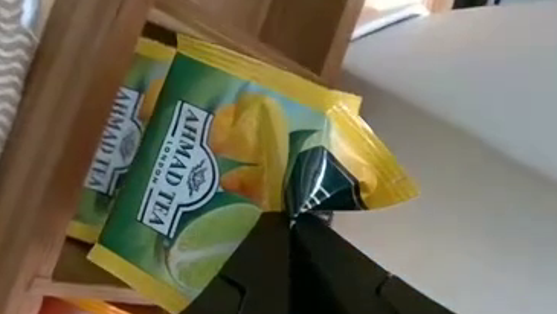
Q1. depth check: point <257, 34> beyond point <208, 169>? Format: JSON
A1. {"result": true}

Q2. Estimate the true distance between point <185, 154> and point <318, 191>. [cm] Format: JSON
A2. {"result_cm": 3.4}

Q3. which is nearer, point <481, 269> or point <318, 191>
Format: JSON
A3. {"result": "point <318, 191>"}

Q4. Determine whether point <185, 154> is located at a distance greater than 20 centimeters from the camera. Format: JSON
A4. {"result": false}

Q5. Depth estimate for point <482, 182>, please. [cm] Format: JSON
A5. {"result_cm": 13.2}

Q6. distance from camera to point <3, 43> (cm)? Format: JSON
A6. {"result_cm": 13.3}

